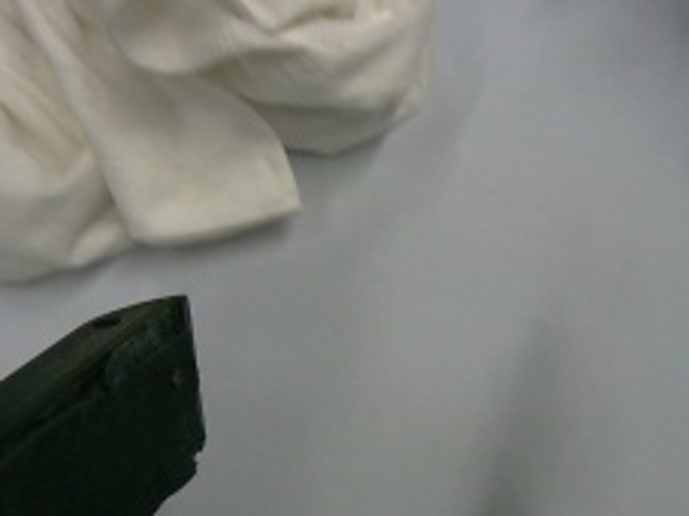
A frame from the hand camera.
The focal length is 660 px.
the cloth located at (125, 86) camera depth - 20.5 cm
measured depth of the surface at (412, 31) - 20.3 cm
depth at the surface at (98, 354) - 7.9 cm
